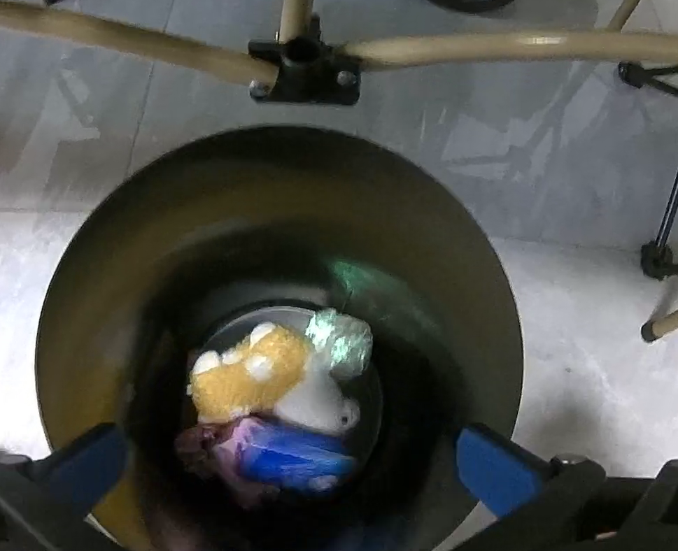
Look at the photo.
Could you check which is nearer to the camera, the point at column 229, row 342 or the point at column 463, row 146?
point at column 229, row 342

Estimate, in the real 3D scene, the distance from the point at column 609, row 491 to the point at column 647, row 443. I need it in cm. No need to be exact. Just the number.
52

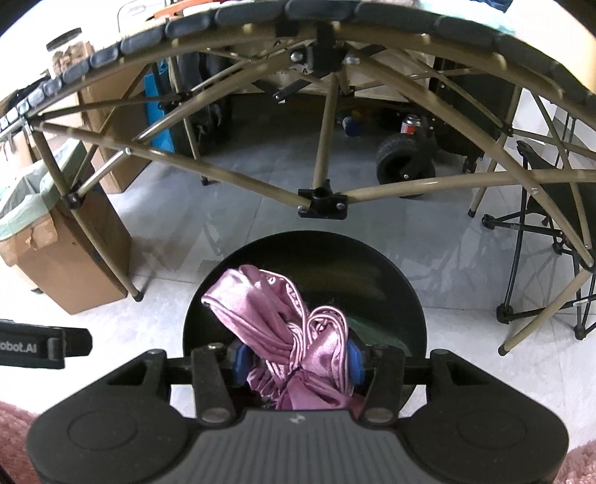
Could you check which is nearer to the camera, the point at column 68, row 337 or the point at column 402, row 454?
point at column 402, row 454

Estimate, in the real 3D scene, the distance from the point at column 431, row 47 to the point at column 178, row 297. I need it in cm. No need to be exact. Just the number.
61

